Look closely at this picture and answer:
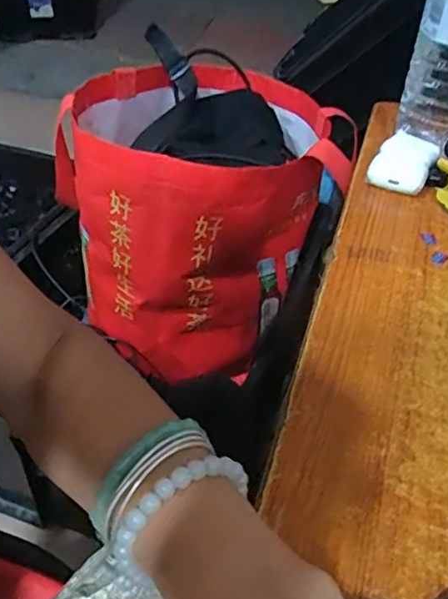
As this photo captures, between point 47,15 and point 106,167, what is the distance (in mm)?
2291

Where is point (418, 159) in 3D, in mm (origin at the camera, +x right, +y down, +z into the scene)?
(176, -126, 516)

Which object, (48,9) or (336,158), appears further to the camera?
(48,9)

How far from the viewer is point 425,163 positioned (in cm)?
51.4

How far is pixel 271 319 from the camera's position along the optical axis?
702 mm

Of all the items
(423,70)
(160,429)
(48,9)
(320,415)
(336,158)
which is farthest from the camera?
(48,9)

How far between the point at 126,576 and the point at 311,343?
0.542 feet

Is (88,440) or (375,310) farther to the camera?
(375,310)

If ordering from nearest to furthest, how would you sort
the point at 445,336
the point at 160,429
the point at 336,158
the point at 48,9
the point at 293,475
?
the point at 160,429 → the point at 293,475 → the point at 445,336 → the point at 336,158 → the point at 48,9

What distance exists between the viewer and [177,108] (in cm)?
70.1

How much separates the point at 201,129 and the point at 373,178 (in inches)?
10.17

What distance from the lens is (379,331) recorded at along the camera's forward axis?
36.2 cm

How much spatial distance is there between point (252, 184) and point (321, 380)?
288 millimetres

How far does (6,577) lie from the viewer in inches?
16.44

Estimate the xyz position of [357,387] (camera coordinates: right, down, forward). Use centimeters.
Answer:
(7.7, 5.1, 32.6)

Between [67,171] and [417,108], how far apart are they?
0.394 m

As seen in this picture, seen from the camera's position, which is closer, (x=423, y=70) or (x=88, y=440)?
(x=88, y=440)

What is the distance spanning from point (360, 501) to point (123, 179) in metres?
0.408

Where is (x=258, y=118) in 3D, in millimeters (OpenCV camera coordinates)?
(43, -221, 716)

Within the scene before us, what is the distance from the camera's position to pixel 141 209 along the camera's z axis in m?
0.586

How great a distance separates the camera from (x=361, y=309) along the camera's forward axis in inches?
14.96

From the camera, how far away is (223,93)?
0.775m

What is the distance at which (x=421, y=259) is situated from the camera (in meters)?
0.424
